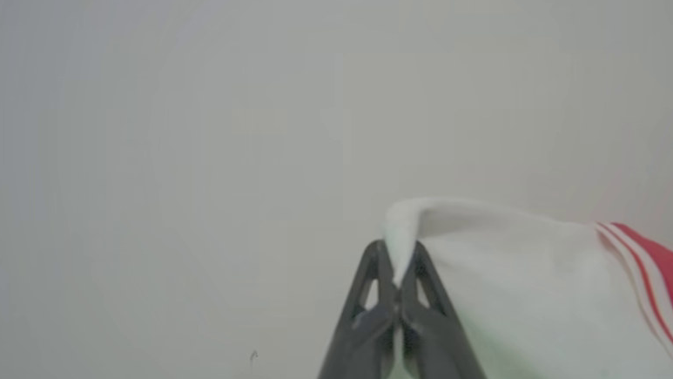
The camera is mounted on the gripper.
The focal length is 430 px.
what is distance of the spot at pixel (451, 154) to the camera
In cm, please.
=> 29.9
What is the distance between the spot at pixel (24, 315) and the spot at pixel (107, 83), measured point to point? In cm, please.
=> 16.0
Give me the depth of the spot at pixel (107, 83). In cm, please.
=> 29.6
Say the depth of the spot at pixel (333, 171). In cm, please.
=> 29.9
